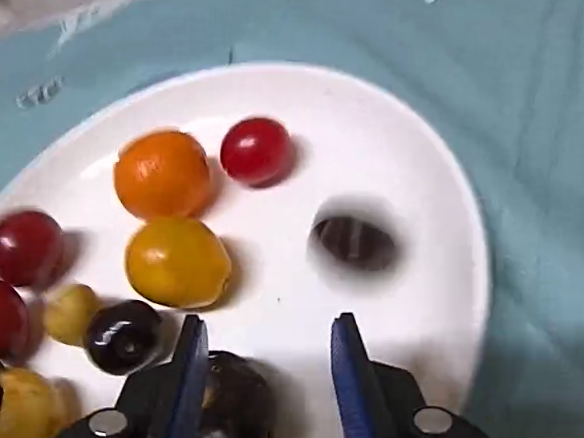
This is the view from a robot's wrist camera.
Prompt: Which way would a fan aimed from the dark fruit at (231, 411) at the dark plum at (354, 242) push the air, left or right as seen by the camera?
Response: right

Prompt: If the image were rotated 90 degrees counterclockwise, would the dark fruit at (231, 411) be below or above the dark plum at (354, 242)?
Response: below

